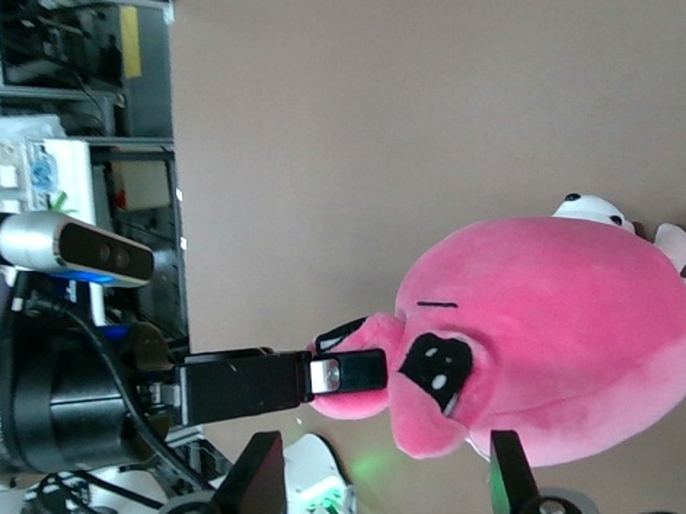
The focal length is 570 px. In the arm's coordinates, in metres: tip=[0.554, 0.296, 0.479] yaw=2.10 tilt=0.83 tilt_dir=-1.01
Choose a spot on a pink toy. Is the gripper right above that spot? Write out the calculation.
Pink toy: pixel (552, 328)
Where the gripper would land: (638, 339)
Gap right in the picture ≈ -0.025 m
Gap up in the picture ≈ 0.007 m
Picture right, in the arm's axes = (cos(yaw), sin(yaw)) = (cos(2.10), sin(2.10)) = (-0.505, 0.863)
Picture up, in the arm's axes = (-sin(yaw), cos(yaw)) = (-0.863, -0.505)
Move = gap right × picture right + gap up × picture up = -0.025 × (-0.505, 0.863) + 0.007 × (-0.863, -0.505) = (0.007, -0.025) m
New position = tip + move = (0.554, 0.296) + (0.007, -0.025) = (0.561, 0.271) m
Distance to move = √(0.007² + (-0.025)²) = 0.026 m
Lined up (within 0.02 m)? 0.026 ≥ 0.02, so no
